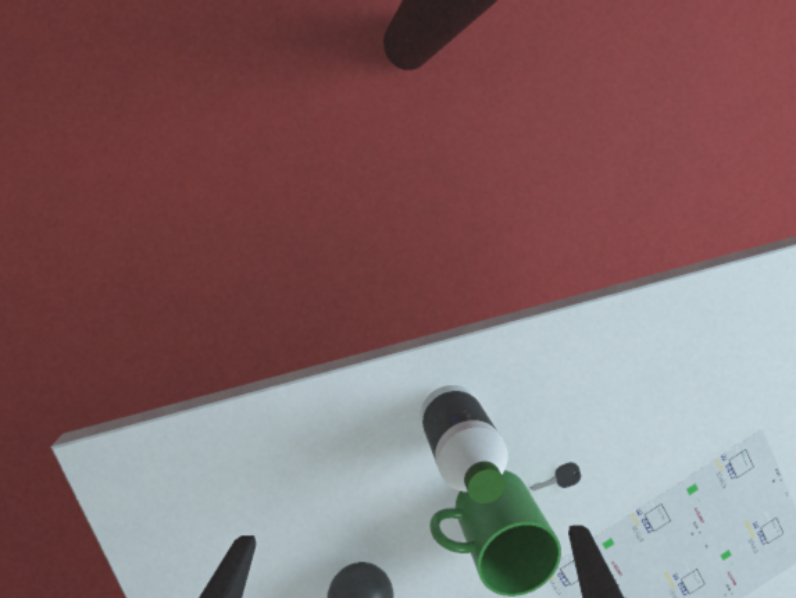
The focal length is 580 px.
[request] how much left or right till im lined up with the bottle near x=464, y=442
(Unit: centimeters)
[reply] right by 3.0
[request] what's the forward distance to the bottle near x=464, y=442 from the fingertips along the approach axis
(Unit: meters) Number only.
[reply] 0.269
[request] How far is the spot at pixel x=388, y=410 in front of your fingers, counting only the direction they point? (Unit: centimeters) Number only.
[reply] 35.8
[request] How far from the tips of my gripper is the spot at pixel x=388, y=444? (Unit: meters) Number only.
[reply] 0.435
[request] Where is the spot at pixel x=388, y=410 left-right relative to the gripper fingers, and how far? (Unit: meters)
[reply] left by 0.039
